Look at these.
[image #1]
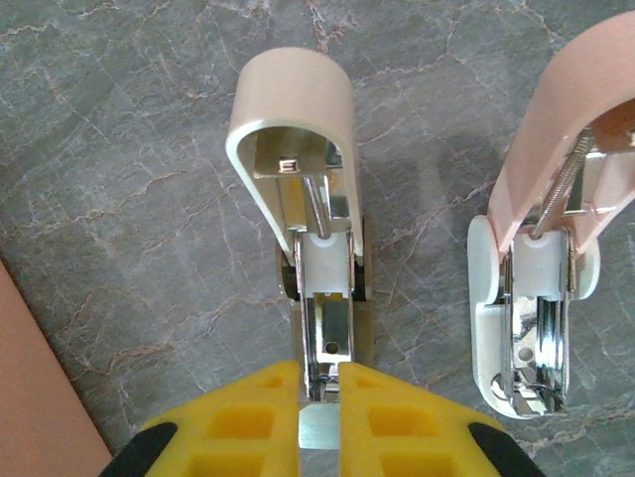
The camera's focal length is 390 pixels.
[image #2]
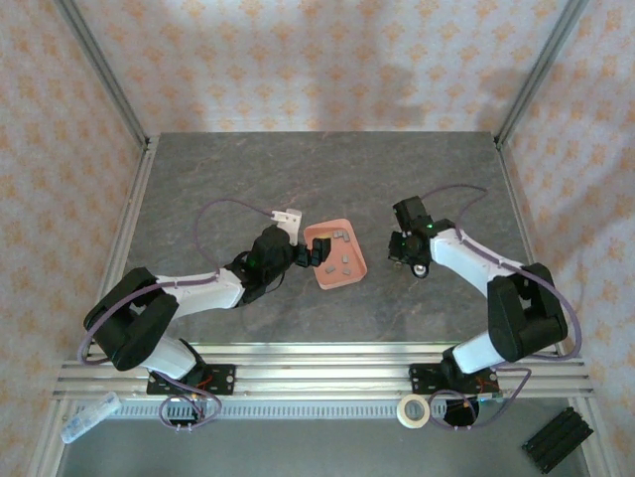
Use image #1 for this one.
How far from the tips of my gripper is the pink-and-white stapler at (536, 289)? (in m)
0.064 m
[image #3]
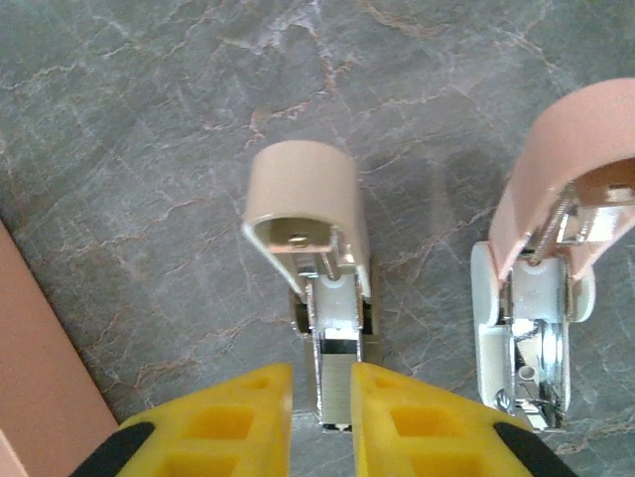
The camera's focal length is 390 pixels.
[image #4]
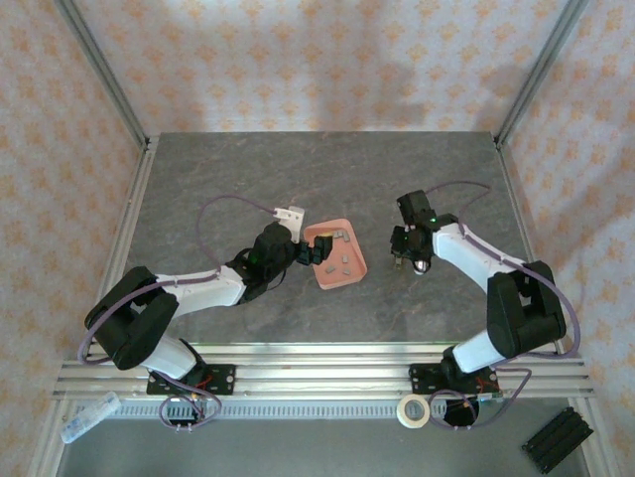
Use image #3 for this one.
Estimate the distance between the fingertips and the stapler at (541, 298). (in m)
0.068 m
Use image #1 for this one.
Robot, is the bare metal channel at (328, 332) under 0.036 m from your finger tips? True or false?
true
